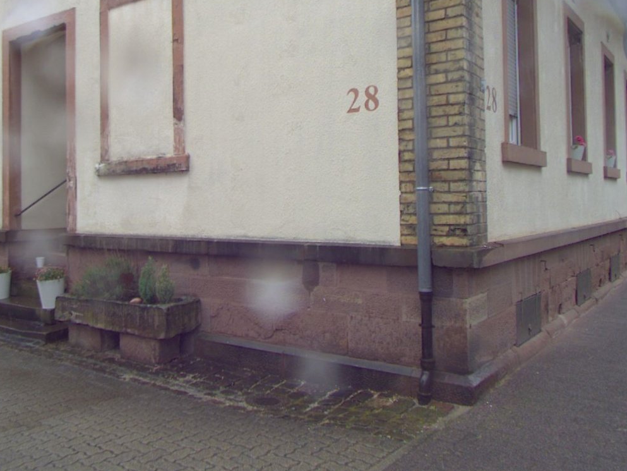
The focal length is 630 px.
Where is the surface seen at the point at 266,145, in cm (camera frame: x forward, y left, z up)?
(592, 45, 82)

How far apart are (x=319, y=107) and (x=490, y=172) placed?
59.9 inches

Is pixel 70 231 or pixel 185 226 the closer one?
pixel 185 226

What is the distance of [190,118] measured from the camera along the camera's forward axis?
250 inches

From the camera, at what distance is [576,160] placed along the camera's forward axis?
327 inches

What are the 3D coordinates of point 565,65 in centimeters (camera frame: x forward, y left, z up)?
(810, -297, 198)

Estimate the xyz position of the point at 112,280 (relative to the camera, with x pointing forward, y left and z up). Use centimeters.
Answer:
(645, 212, -47)

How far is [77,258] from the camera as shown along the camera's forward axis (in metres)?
7.33

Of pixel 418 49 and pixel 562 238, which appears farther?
pixel 562 238

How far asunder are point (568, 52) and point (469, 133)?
412 cm

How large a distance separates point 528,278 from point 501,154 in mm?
1265

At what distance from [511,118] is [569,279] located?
8.77 ft

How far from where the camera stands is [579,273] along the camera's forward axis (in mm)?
8372

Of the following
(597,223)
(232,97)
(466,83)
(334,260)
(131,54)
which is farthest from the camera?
(597,223)

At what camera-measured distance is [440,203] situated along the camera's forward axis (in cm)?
505

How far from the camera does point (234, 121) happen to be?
6085 millimetres

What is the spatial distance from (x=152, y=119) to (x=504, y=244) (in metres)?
3.71

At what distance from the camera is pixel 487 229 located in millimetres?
5279

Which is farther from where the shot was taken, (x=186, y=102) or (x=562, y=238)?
(x=562, y=238)

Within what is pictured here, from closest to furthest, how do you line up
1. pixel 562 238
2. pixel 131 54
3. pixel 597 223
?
pixel 131 54, pixel 562 238, pixel 597 223

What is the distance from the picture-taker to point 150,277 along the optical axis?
20.5 feet

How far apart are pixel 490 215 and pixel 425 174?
2.40 feet

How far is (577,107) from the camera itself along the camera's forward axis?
9.38 m
